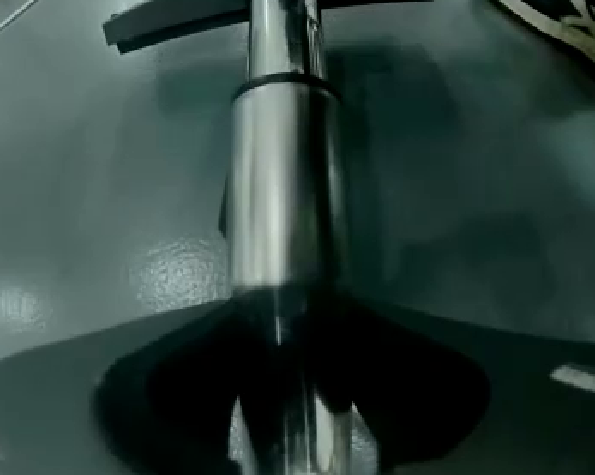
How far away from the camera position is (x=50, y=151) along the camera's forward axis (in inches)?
6.51

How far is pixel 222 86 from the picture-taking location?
17.9cm

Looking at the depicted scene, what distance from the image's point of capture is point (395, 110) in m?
0.18

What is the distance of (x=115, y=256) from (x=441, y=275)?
0.21 meters

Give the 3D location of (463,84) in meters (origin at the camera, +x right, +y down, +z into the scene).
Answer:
(0.158, -0.133, 0.187)

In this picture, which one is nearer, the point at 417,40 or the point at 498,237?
the point at 498,237

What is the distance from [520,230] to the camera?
16.6cm

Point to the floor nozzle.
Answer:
(172, 16)

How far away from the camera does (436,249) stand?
0.533ft

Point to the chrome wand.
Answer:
(278,186)

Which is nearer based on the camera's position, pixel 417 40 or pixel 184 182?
pixel 184 182

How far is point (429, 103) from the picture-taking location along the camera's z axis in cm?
18.0

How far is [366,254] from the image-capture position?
0.529 feet

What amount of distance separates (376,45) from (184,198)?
0.21 meters

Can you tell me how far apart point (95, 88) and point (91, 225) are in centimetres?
13.8

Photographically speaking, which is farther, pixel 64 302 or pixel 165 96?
pixel 165 96

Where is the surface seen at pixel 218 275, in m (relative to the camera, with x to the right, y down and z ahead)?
(-0.048, 0.024, 0.157)

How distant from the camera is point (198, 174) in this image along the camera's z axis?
0.17 metres

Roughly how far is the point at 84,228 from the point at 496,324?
295 millimetres
